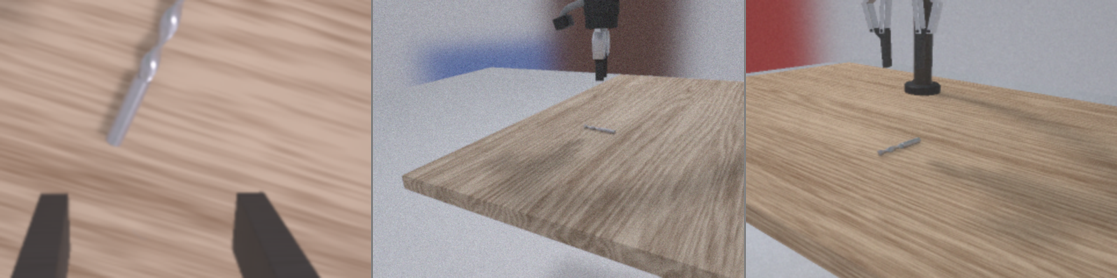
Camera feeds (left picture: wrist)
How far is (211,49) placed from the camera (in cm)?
23.3

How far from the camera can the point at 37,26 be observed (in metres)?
0.219

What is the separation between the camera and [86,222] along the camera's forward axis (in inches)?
10.50

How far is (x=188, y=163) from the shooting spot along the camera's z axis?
258mm
